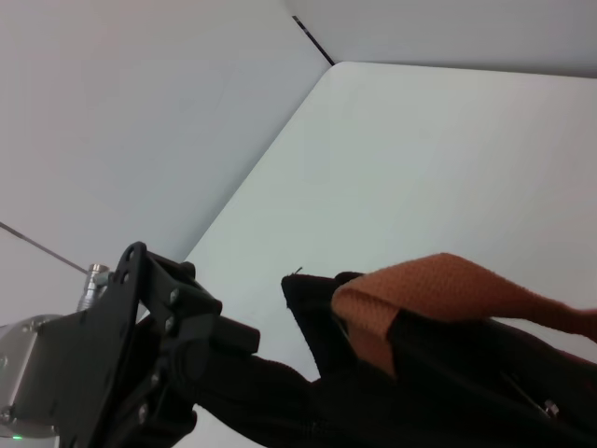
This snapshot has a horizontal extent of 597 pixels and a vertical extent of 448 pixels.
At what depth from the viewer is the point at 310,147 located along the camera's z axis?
67.4 centimetres

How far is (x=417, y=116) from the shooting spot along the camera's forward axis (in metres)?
0.58

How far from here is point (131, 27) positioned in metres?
0.64

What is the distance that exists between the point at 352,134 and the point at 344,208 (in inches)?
4.23

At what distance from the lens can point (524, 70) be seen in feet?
1.74

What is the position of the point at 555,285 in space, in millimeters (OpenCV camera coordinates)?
(170, 41, 387)

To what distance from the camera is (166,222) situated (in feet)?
2.42

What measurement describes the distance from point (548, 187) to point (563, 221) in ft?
0.12

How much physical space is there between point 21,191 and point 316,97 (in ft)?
1.20

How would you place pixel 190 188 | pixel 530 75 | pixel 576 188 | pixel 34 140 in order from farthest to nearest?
pixel 190 188, pixel 34 140, pixel 530 75, pixel 576 188

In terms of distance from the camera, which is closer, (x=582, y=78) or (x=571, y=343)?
(x=571, y=343)

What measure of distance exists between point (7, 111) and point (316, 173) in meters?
0.33

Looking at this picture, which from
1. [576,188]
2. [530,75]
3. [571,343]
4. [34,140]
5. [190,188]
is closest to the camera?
[571,343]

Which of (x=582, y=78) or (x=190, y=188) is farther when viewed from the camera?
(x=190, y=188)

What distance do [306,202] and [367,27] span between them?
0.21 metres

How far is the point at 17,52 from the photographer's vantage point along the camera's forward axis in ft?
1.93

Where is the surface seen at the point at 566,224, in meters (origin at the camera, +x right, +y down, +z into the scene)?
(0.187, -0.001, 0.406)

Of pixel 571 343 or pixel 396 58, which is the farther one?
pixel 396 58

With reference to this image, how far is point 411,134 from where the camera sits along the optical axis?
1.869 ft

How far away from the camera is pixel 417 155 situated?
547mm

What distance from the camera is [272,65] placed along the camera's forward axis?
2.486 ft

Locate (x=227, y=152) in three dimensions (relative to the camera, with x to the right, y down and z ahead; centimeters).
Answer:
(-10.4, -9.8, 75.6)

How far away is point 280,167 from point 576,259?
0.39 m
